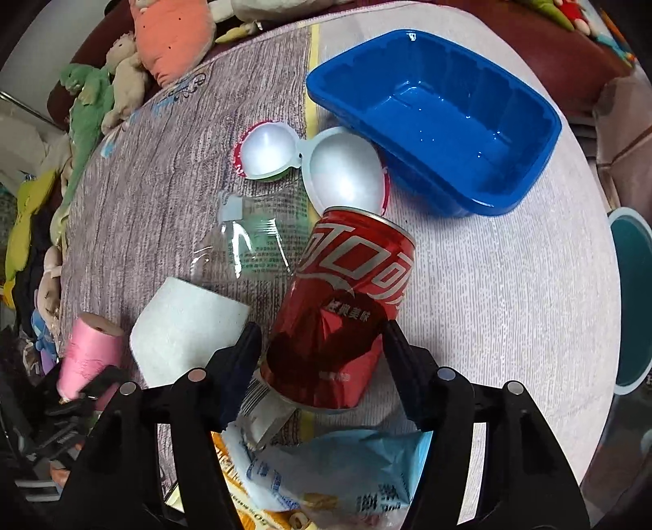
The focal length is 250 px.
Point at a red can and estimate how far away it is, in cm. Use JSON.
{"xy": [349, 282], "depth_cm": 10.1}
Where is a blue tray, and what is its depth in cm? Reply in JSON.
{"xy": [465, 135], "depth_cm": 15.0}
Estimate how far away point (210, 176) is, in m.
0.219
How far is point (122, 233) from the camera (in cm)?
26.1
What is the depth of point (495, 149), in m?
0.141
